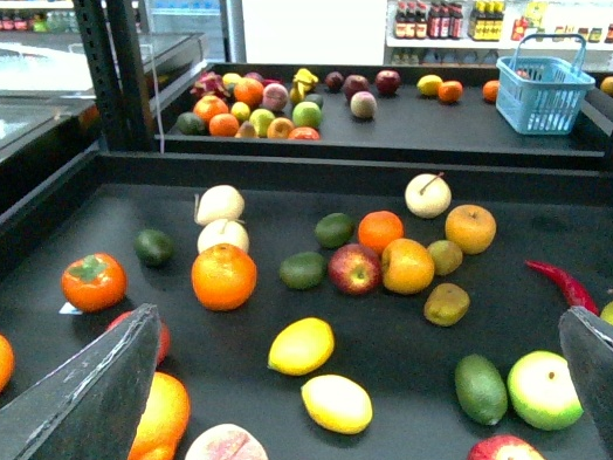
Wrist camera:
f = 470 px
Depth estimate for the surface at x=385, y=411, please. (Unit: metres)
Roughly 0.563 metres.
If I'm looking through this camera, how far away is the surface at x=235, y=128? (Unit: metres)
Roughly 1.368 metres.
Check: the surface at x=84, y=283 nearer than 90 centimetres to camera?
Yep.
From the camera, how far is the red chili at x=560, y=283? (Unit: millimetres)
Roughly 729 millimetres.
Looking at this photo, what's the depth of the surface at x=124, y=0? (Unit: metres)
Roughly 0.892 metres.
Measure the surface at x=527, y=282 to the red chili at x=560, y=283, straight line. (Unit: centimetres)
Roughly 5.0 centimetres.
